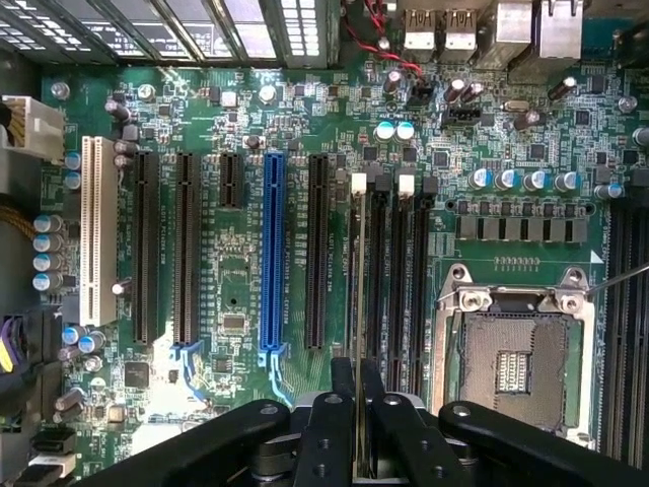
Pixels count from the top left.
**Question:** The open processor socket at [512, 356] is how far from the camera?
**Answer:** 0.190 m

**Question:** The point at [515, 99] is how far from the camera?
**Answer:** 0.188 m

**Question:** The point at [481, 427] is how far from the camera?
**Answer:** 0.093 m

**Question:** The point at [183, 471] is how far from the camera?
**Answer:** 0.077 m

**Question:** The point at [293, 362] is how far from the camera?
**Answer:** 0.194 m

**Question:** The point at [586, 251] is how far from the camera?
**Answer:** 0.189 m

